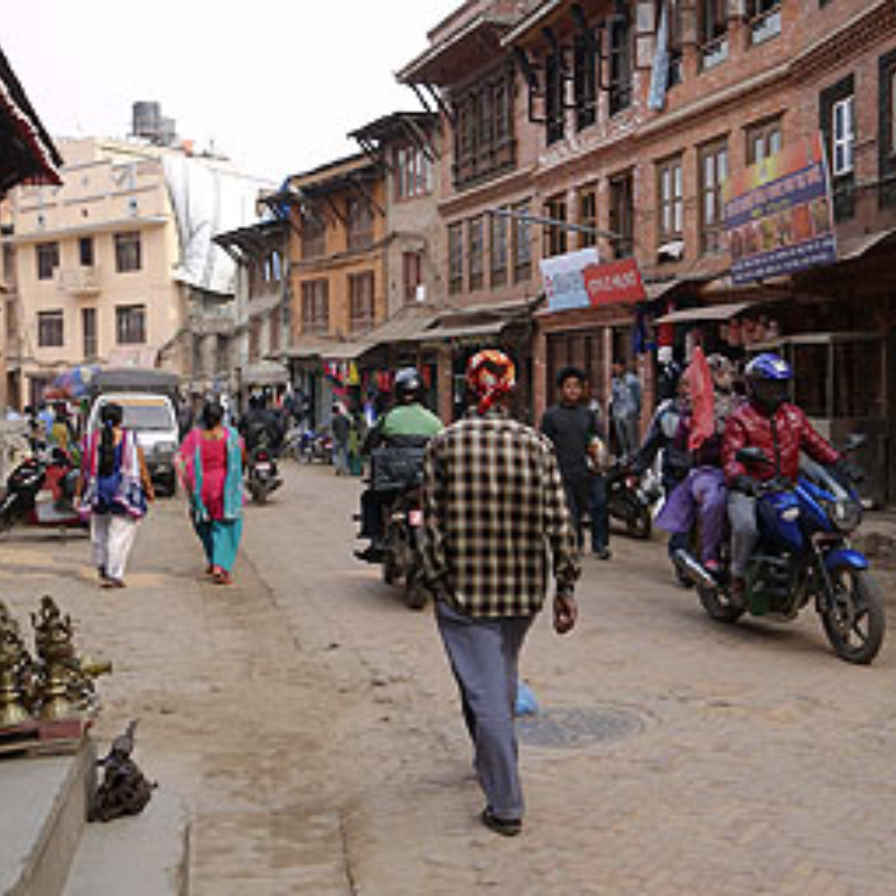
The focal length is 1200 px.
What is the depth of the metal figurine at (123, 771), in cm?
433.6
